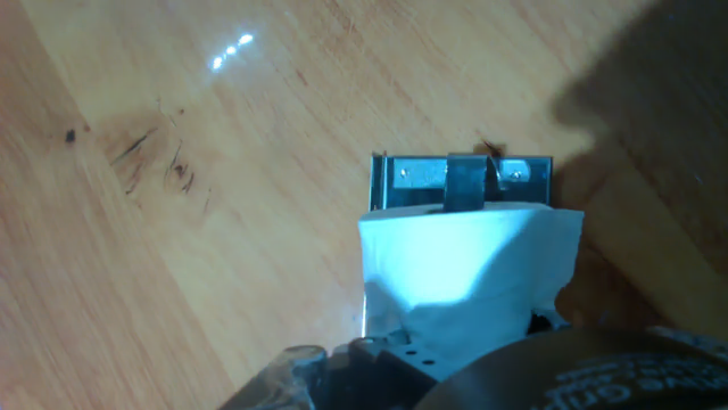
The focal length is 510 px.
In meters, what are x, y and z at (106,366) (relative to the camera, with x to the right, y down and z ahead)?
(-0.178, 0.106, 0.347)

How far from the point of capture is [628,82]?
288 millimetres

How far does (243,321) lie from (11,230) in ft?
0.619

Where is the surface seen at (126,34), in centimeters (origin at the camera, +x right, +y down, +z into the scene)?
(-16.9, -12.0, 35.7)

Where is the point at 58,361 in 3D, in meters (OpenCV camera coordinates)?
(-0.215, 0.105, 0.355)

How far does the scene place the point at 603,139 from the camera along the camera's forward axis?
0.289 m

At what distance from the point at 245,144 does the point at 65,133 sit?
0.448ft

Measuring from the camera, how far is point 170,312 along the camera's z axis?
13.37 inches

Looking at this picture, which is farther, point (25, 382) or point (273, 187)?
point (25, 382)

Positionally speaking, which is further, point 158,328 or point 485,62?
point 158,328

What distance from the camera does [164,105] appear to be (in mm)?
348

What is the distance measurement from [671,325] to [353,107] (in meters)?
0.217

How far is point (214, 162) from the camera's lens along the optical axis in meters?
0.338

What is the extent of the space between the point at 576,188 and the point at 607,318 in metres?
0.073

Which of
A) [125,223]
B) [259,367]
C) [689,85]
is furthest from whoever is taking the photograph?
[125,223]

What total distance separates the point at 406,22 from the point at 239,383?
0.814 feet

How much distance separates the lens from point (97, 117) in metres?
0.358

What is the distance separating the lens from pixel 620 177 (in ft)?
0.938

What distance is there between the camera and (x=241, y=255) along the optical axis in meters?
0.331

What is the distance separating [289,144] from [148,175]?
0.333 ft

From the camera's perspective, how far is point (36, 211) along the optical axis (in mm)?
365

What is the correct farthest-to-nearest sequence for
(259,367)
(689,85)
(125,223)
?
(125,223), (259,367), (689,85)
